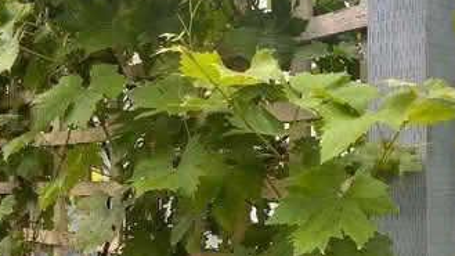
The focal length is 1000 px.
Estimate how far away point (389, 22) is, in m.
1.50
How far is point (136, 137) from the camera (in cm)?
168.2
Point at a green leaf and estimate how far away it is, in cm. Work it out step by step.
Location: (332, 208)
Endpoints: (271, 219), (389, 197)
Size in the image = √((389 − 271)² + (219 − 197)²) = 120 px
Physical size ≈ 15.9 cm
Depth = focal length × physical size ÷ size in the image = 1000 × 15.9 ÷ 120 = 132.5 cm
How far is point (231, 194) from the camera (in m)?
1.56
